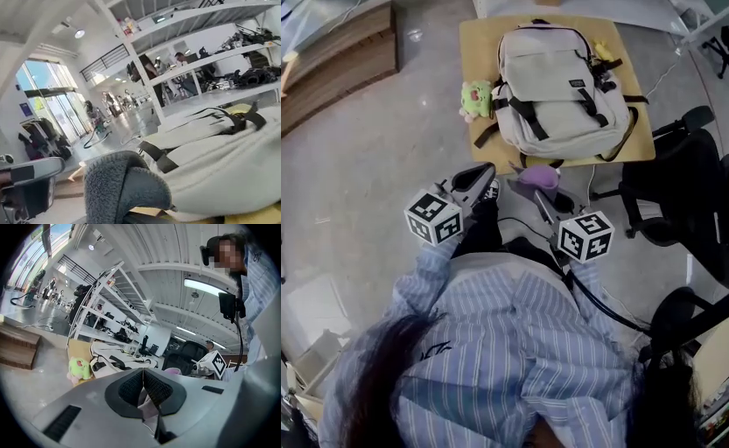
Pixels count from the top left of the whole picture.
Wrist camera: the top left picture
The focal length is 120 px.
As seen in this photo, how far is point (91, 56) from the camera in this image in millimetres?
6611

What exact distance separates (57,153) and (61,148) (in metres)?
0.217

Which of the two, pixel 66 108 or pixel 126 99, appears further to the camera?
pixel 126 99

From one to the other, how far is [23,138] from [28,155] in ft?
1.538

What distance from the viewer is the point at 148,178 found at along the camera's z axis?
0.079m

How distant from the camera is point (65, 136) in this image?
4155 millimetres

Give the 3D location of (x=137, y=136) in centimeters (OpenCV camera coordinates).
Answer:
(-3.7, 43.5, 226.7)

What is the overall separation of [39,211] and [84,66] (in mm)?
7797

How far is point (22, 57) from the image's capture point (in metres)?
1.692

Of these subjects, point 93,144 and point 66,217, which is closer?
point 66,217

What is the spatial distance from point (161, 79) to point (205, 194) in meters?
1.096

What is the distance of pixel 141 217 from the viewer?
0.067m

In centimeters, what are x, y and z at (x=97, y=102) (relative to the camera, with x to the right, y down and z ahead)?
(-218.6, -56.2, 637.9)

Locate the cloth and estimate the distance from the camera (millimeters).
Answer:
[111, 204], 59 millimeters

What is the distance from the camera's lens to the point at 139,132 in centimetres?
243.0

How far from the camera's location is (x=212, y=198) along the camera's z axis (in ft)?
0.484

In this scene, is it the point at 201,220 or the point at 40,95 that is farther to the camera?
the point at 40,95

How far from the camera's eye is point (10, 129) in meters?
1.997
